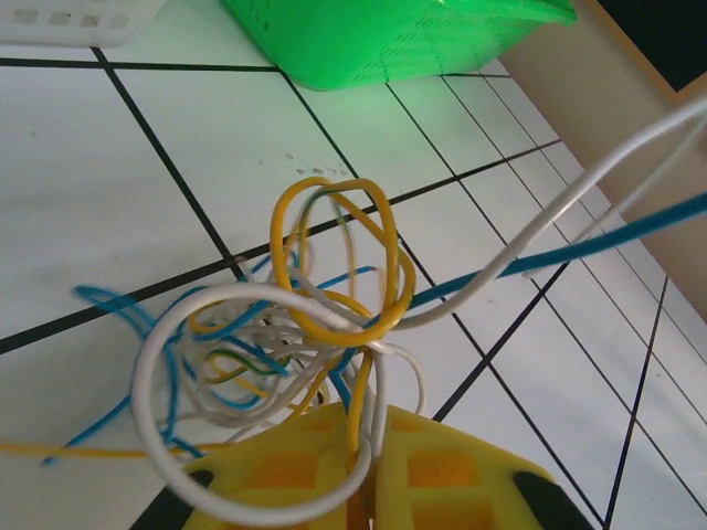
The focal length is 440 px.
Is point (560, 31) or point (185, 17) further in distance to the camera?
point (560, 31)

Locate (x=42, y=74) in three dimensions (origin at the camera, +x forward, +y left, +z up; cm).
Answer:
(16.1, 11.5, 7.2)

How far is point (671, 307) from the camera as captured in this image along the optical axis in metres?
0.45

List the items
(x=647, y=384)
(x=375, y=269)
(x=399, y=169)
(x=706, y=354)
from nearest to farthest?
1. (x=375, y=269)
2. (x=399, y=169)
3. (x=647, y=384)
4. (x=706, y=354)

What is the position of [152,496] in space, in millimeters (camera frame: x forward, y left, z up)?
(117, 53, -62)

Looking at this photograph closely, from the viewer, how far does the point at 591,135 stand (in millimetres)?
559

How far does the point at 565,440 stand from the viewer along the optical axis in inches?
9.20

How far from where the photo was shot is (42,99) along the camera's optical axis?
15.6cm

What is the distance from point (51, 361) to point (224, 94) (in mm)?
147

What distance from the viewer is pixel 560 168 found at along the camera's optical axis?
18.42 inches

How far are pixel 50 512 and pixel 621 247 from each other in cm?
50.6

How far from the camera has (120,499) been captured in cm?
11.2

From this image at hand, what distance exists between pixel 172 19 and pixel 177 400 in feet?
0.63

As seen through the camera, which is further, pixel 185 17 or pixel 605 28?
pixel 605 28

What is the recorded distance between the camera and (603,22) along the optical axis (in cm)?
52.2

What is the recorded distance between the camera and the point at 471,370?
8.56 inches

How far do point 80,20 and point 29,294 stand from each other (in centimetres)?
10.4

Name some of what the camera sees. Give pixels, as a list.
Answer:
- cables (323, 317)
- blue strand (597, 242)
